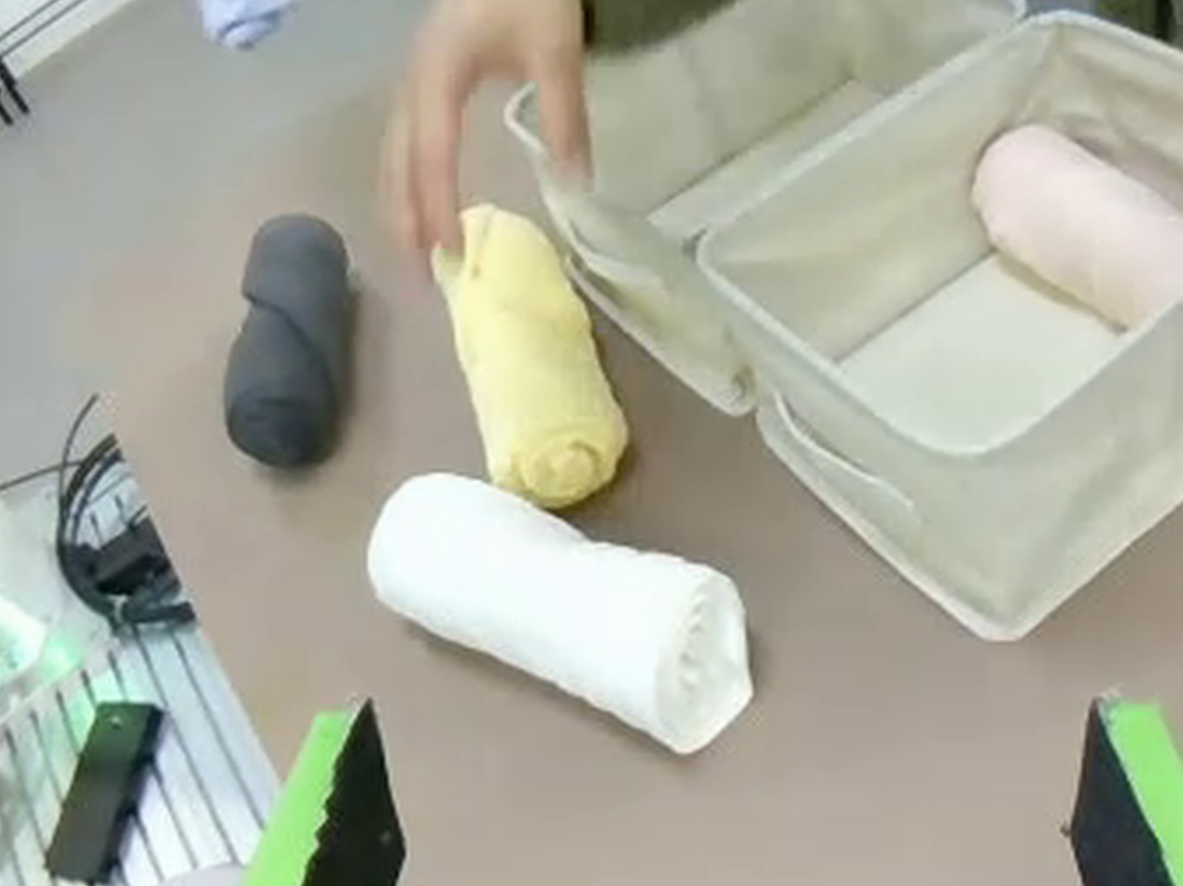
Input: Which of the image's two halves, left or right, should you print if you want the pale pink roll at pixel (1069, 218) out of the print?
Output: Left
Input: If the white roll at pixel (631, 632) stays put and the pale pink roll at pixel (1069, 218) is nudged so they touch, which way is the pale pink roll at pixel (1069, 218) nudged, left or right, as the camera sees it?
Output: Left
